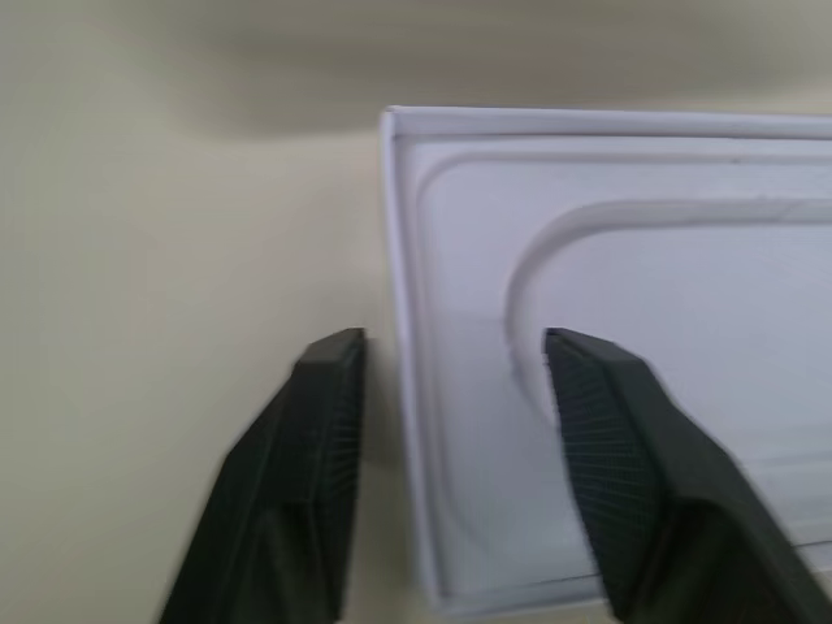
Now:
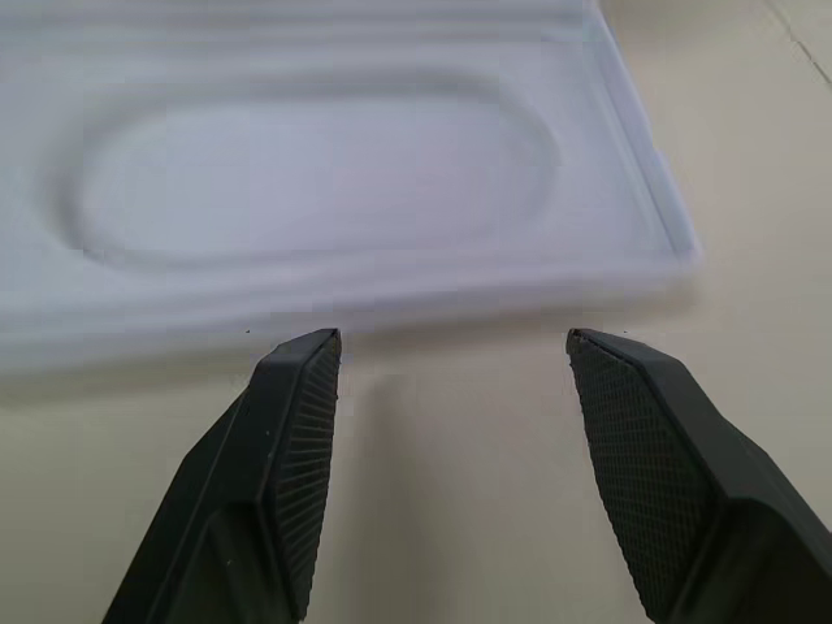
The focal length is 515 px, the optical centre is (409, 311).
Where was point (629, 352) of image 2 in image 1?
on the gripper
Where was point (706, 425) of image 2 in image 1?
on the gripper
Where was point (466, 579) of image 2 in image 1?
out of view
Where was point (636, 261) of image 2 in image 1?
out of view
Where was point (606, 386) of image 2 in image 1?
on the gripper
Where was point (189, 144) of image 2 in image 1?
hidden
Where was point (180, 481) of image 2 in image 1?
on the gripper
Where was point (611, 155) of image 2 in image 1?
out of view
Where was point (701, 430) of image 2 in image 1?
on the gripper
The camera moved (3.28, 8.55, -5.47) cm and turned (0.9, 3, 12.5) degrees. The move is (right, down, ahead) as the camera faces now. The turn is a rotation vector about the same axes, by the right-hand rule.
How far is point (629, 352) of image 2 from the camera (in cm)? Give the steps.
Match in image 1: it moves with the camera, so can't triangulate
Depth ≈ 7.8 cm
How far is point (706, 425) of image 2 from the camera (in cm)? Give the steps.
Match in image 1: it moves with the camera, so can't triangulate
Depth ≈ 6.3 cm
